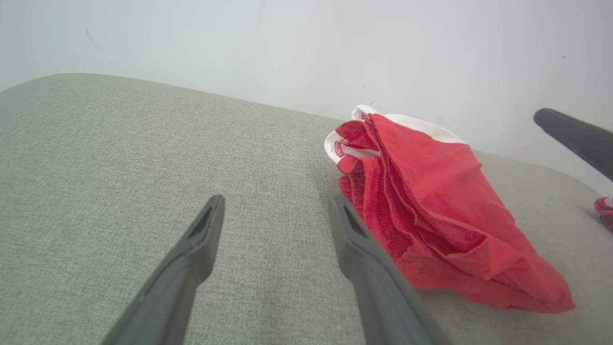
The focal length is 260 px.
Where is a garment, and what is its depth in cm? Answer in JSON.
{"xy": [414, 185], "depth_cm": 18.2}
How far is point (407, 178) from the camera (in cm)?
17.9
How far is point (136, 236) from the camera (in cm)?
17.5
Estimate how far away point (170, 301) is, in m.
0.065
